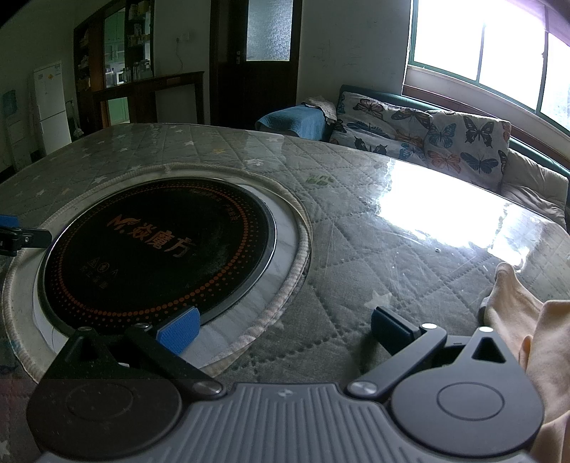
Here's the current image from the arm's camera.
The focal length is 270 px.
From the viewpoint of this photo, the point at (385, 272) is 0.19m away.
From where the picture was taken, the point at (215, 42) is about 1.74m away.
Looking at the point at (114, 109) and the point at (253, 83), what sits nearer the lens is the point at (253, 83).
